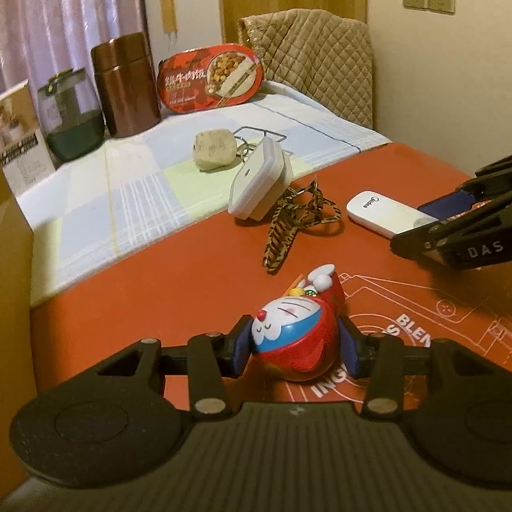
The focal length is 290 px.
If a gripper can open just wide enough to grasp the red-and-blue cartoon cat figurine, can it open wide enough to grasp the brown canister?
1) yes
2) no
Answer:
2
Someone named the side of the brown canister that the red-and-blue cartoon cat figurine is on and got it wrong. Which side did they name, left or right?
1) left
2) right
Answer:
1
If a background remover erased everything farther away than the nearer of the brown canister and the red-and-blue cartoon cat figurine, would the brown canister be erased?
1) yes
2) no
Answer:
1
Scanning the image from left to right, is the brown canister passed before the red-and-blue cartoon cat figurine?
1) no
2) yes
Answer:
2
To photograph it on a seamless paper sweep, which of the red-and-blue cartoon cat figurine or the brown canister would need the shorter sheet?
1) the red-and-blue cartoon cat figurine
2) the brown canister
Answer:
1
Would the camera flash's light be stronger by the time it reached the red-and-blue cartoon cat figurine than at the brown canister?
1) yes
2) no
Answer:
1
